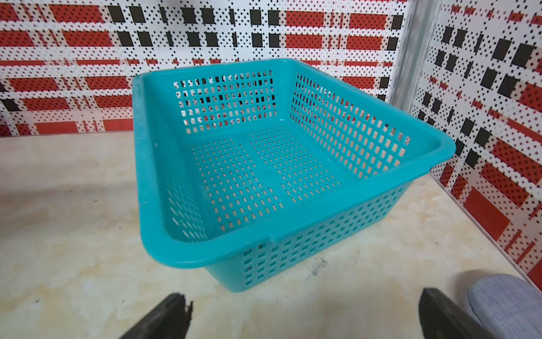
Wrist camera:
Input: Looking at this photo, is the surface at 88,262 or the surface at 435,74 farther from where the picture was taken?
Output: The surface at 435,74.
Input: Looking at this photo, is the surface at 510,32 or the surface at 269,94 farther from where the picture was taken?
Output: The surface at 269,94.
Input: Work out how far the surface at 103,283 is from the camera's viewpoint.
Output: Approx. 0.243m.
Input: What's the distance to the surface at 507,175 from the camera position?
Output: Approx. 0.275m.
Input: What's the depth of the surface at 381,207 in this frame?
Output: Approx. 0.240m.
Input: What distance is there between the surface at 269,94 and the surface at 381,207?
Output: Approx. 0.302m.
